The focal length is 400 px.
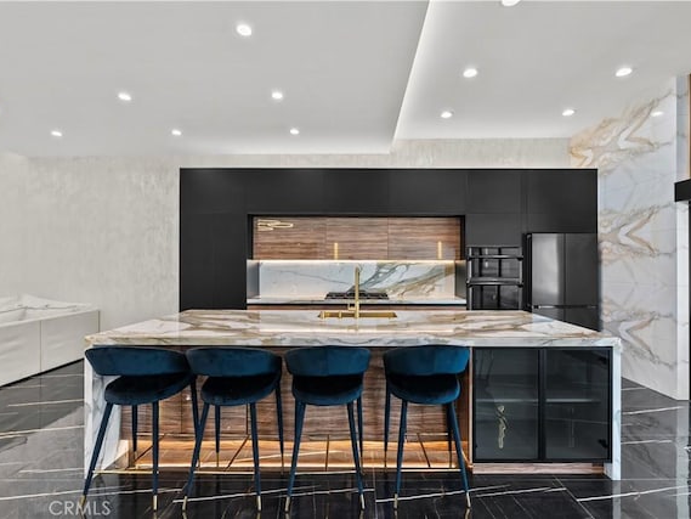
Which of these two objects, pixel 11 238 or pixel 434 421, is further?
pixel 11 238

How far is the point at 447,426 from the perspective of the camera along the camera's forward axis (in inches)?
105

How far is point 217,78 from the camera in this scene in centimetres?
340

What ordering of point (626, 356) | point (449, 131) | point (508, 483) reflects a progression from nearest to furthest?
point (508, 483) → point (626, 356) → point (449, 131)

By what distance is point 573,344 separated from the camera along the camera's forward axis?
235 centimetres

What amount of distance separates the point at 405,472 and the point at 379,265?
3.27 m

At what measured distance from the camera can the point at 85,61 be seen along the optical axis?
316 cm

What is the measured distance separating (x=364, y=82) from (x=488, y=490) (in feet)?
10.3

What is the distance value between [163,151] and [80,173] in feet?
4.87

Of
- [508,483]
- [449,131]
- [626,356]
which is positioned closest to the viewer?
[508,483]

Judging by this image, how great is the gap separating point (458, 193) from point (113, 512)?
4.52 m

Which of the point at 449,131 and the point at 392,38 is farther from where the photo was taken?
the point at 449,131

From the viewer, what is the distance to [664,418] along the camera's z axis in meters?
3.32

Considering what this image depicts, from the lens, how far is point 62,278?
6069mm

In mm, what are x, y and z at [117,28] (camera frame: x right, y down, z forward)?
(-1532, -1552, 2724)

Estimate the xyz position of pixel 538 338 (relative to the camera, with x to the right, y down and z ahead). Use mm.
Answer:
(1138, 464, 2299)

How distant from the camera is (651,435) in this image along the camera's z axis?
2.99 meters

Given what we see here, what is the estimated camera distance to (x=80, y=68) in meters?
3.29

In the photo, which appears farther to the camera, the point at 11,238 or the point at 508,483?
the point at 11,238

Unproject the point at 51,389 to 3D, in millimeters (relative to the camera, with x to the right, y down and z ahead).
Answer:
(-3042, 1348, 4225)

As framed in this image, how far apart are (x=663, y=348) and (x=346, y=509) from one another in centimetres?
370

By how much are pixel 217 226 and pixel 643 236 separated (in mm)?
5016

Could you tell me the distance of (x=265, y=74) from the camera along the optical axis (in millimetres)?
3321
